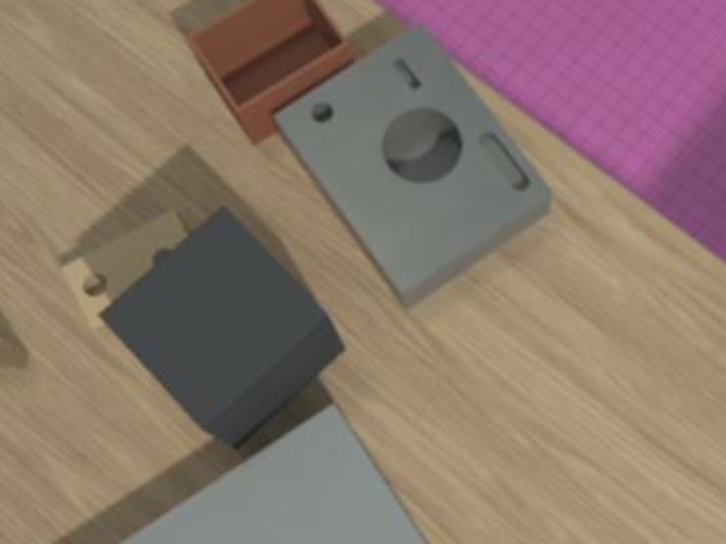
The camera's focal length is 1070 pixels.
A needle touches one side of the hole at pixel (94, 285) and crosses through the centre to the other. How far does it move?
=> 13 mm
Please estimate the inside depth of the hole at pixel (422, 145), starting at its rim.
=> 30 mm
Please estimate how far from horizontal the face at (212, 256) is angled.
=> 0°
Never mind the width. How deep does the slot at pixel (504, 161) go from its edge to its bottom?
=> 8 mm
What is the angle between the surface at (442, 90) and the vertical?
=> 90°
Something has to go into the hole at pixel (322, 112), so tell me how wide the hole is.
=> 12 mm
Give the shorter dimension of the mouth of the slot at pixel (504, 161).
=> 10 mm
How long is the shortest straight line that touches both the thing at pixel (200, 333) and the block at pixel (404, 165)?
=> 39 mm
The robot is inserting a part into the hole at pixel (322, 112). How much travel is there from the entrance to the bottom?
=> 13 mm
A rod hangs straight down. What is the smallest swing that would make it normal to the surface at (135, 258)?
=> 0°
